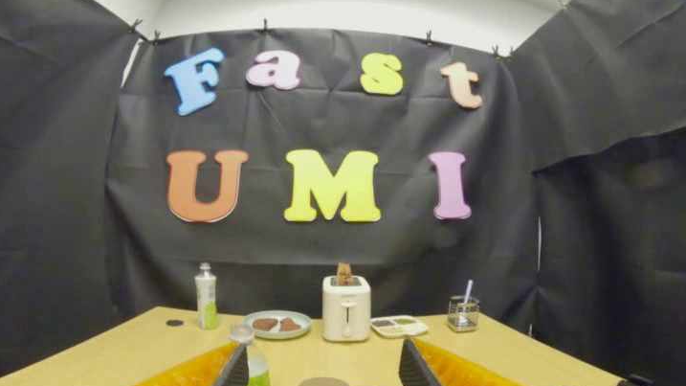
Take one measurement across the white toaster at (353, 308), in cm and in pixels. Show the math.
Real size ≈ 12.1 cm
Opposite edges: (322, 308), (370, 308)
Apparent size = 370 − 322 = 48 px
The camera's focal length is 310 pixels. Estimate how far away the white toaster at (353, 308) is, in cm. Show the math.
Distance = focal length × real size / apparent size = 310 × 12.1 / 48 = 78.1 cm
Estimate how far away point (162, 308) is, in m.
0.973
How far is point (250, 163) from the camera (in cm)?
107.6
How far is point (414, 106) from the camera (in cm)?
112.9
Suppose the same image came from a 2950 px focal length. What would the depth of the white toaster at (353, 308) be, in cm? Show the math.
Distance = focal length × real size / apparent size = 2950 × 12.1 / 48 = 743.6 cm
